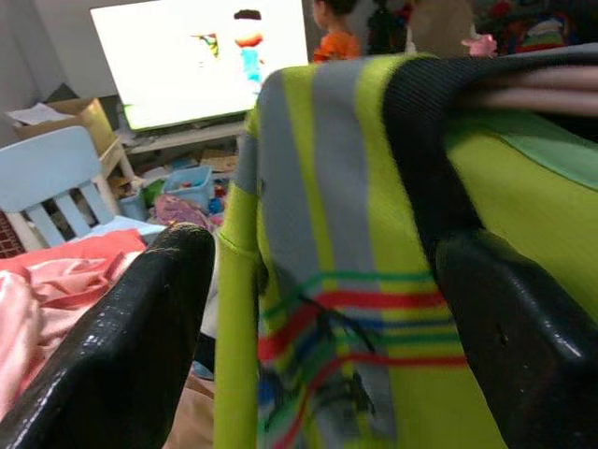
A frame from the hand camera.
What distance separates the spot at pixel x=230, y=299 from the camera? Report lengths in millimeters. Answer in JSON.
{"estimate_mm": 166}
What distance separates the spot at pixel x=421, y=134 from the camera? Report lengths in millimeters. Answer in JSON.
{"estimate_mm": 98}
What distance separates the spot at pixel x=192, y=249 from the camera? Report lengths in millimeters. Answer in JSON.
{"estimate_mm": 85}
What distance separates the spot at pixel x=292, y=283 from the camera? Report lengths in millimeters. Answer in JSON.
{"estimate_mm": 161}
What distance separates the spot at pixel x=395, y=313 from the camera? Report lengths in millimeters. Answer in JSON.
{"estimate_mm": 130}
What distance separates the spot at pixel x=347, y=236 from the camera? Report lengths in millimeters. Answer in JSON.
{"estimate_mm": 134}
